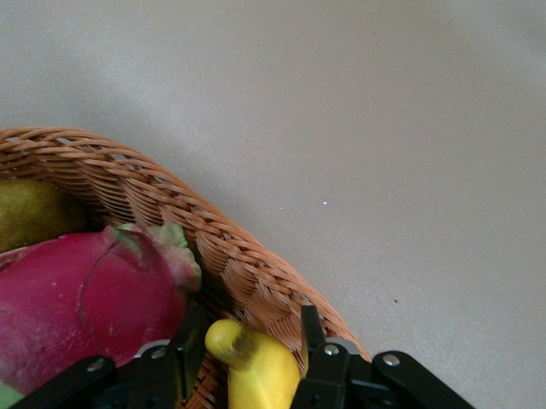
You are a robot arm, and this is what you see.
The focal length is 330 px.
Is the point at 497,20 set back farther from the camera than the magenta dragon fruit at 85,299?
yes
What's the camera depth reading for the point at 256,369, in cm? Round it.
Depth: 15cm.
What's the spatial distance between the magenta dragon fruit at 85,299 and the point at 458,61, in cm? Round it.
It comes to 30cm.
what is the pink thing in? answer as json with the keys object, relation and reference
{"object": "dragon fruit", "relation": "in", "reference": "wicker basket"}
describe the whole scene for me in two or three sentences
a brown wicker basket sits on a plain grey surface, holding a bright pink dragon fruit, a greenish-yellow fruit and a smooth yellow item. two black gripper fingers reach in from the bottom edge, one on each side of the yellow item. the rest of the surface is mostly empty.
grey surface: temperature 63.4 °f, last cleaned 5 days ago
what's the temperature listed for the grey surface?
63.4 °f
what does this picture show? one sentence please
it shows a black gripper reaching into a woven basket of colourful fruit on a grey surface.
